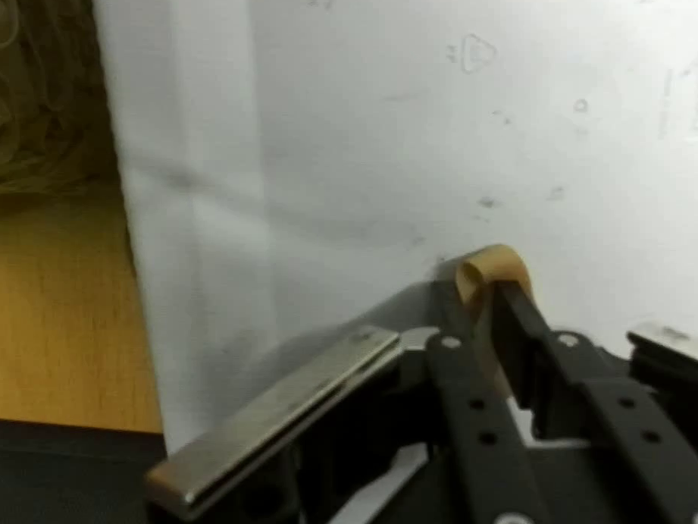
Q1. How far away from the viewer does the surface at [15, 45] sit?
A1. ~21.0cm

Q2. Has the surface at [83, 149] got more than 10cm of space between it and the camera? Yes or no?
A2. Yes

Q3. How far from the camera would you say the surface at [400, 88] is?
A3. ~15.6cm

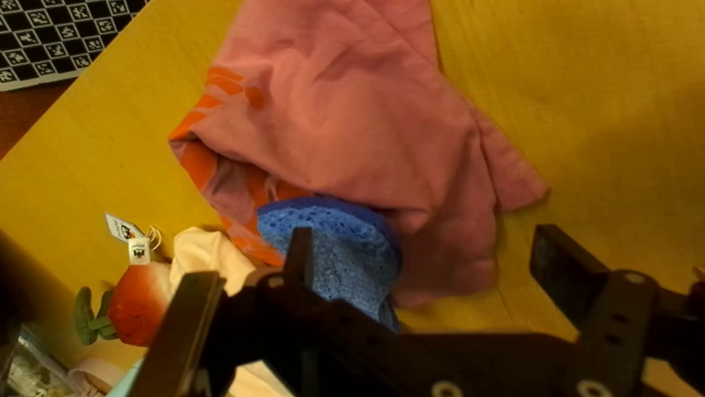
Q4. How far away from the viewer does the red-and-white plush toy near [141, 303] sit?
A4. ~36.5cm

Q5. Has the cream cloth near [206, 253] got more than 16cm of space between it and the camera? Yes or no?
A5. Yes

Q6. How far from the camera would you say the blue sponge near [353, 259] is?
A6. ~19.6cm

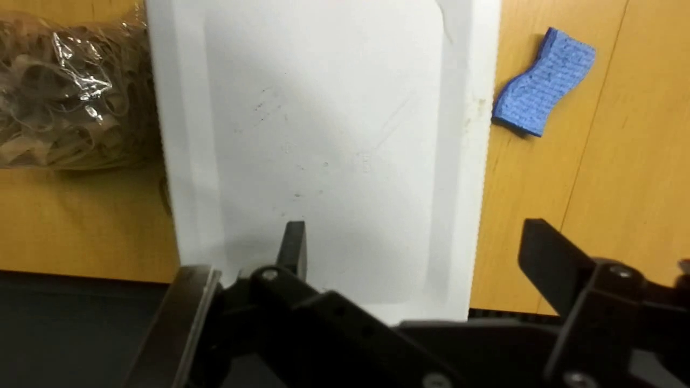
Q7. How far away from the viewer does the surface at [597, 255] sit?
A7. ~53.6cm

Q8. Has the surface at [507, 156] got more than 30cm of space between it and the camera? Yes or no?
A8. Yes

Q9. How far from the camera would you say the blue wavy sponge near [544, 80] is?
A9. ~45.8cm

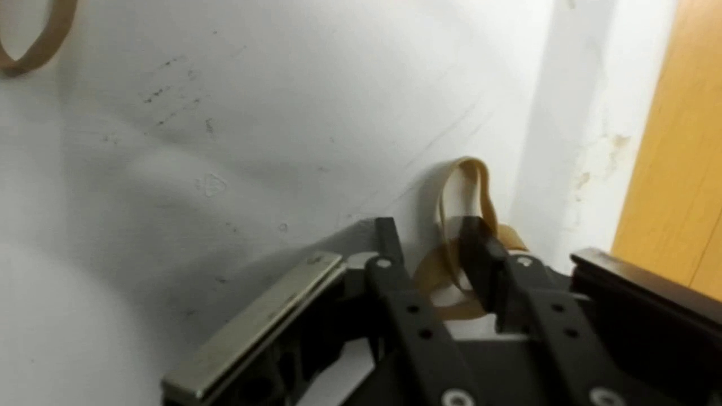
Q10. How far away from the viewer does the surface at [293, 35] sit?
A10. ~15.5cm

Q11. Has the surface at [46, 119] got more than 30cm of space between it and the camera? Yes or no?
A11. No

Q12. How far from the camera would you say the surface at [161, 239] is?
A12. ~17.6cm

